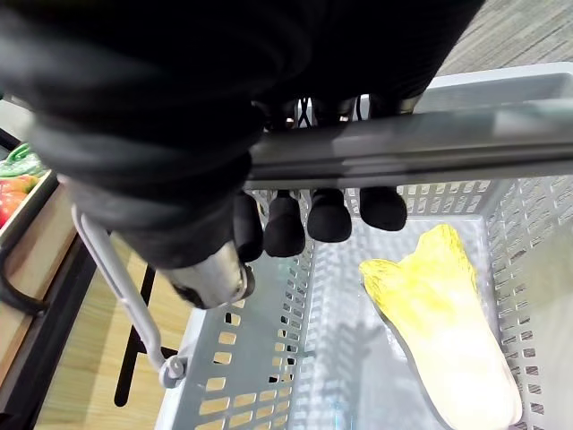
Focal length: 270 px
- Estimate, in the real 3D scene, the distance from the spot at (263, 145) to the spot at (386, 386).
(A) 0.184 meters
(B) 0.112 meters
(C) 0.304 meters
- (C)
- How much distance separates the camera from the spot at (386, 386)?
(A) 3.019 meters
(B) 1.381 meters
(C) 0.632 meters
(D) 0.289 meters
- (D)
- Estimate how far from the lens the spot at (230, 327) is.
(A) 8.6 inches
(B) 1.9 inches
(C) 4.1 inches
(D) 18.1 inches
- (A)
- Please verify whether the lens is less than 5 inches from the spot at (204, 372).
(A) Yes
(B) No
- (B)
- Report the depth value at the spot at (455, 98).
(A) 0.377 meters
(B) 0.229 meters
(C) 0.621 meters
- (B)
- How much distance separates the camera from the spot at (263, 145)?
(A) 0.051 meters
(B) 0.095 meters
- (B)
